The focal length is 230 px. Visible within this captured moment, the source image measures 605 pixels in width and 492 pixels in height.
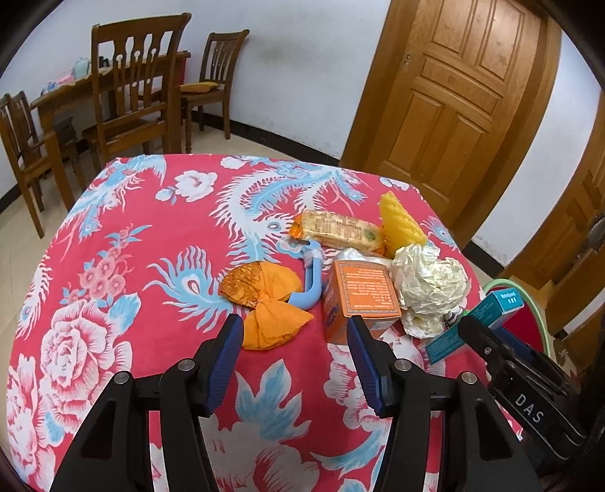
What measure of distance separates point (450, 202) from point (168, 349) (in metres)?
1.687

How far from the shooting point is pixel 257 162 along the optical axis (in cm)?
33.6

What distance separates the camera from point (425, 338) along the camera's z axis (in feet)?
0.562

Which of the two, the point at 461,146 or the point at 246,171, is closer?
the point at 246,171

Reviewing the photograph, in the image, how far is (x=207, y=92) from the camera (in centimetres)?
121.4

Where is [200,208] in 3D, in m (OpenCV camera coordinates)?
(-0.110, -0.057, 0.244)

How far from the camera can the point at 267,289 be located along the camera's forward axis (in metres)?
0.171

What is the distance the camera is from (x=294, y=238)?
241mm

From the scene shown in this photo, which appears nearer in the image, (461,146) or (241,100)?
(461,146)

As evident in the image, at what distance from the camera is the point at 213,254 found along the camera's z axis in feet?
0.676

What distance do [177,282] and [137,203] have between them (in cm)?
13.7

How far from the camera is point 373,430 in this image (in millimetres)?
130

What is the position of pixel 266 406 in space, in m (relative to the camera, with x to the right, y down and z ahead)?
(-0.021, 0.098, 0.132)

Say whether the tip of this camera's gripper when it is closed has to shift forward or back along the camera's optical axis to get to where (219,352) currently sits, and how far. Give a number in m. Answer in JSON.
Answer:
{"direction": "back", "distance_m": 0.047}

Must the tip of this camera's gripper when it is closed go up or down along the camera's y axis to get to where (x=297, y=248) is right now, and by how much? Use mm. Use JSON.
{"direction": "up", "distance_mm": 45}

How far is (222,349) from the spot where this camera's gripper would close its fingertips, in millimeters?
54

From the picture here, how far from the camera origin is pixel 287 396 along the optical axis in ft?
0.459

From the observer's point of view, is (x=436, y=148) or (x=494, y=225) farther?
(x=436, y=148)

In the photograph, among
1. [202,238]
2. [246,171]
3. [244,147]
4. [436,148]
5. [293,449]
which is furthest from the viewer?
[244,147]

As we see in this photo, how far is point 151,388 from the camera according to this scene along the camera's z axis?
63 millimetres

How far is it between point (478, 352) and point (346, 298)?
0.106 m

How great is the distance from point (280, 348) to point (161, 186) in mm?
248

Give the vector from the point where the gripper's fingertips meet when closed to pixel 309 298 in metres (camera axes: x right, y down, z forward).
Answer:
(0.010, -0.005, 0.046)

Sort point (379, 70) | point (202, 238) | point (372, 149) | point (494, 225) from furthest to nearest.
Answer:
point (372, 149) > point (494, 225) > point (379, 70) > point (202, 238)

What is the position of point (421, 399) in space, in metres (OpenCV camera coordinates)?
(0.039, 0.044, 0.056)

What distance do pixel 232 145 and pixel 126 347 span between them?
1746 mm

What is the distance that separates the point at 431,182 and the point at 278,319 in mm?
1581
